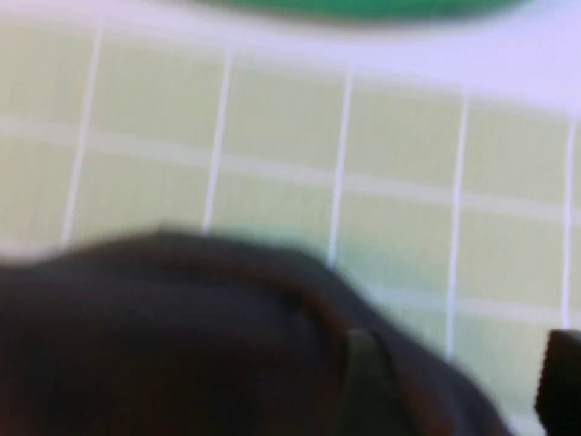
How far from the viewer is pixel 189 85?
8.03 inches

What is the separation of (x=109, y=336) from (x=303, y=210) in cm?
8.2

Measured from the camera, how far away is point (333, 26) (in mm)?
218

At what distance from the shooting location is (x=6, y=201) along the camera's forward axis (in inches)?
7.32

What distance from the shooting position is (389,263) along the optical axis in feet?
0.69

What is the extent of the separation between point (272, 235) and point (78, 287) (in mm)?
69

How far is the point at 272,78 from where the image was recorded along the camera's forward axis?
21.0 centimetres

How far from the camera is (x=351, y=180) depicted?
21.1cm

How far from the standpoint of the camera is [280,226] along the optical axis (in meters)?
0.20

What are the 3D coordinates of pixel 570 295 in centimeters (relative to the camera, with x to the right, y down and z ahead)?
(11.0, 3.0, 22.2)

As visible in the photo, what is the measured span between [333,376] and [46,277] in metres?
0.10

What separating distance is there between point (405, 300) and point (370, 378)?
120 millimetres

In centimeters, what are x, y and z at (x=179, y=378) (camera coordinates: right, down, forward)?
(-3.5, 5.0, 16.9)

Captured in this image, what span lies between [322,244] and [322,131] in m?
0.04

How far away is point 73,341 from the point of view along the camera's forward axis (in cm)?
16.4

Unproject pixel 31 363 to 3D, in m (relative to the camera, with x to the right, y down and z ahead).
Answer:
(-0.077, 0.043, 0.160)

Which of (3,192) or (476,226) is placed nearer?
(3,192)

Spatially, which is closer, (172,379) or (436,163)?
(172,379)

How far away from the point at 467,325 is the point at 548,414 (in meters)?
0.10

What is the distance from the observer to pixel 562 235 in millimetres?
225
